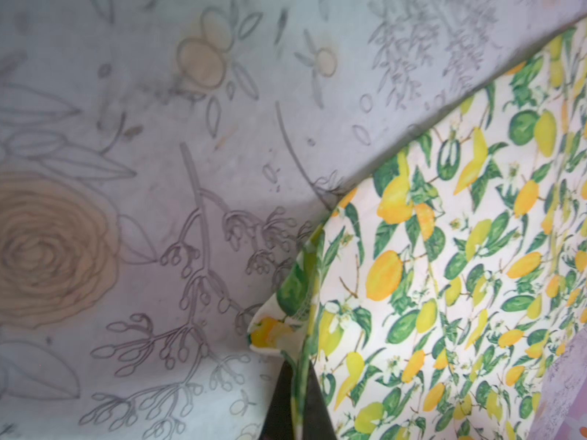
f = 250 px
<question>How far away from the viewer does the point at (579,391) sit?</question>
<answer>about 458 millimetres</answer>
<question>Which of the two, the point at (386,345) or the point at (195,129), is further from the camera?</question>
<answer>the point at (386,345)</answer>
<question>Depth estimate for the point at (230,121), please.</question>
<answer>about 78 millimetres</answer>
<question>In this picture, how far from the camera is the point at (185,246)?</question>
<answer>about 80 millimetres</answer>
<question>Camera distance of the point at (565,243)?</question>
<answer>about 214 millimetres</answer>
<question>How far into the scene is the point at (429,389), counting from the camera?</question>
<answer>about 163 millimetres</answer>
<question>Compute the norm of the vector from the point at (565,243) to the point at (185,246).</question>
<answer>about 311 millimetres</answer>
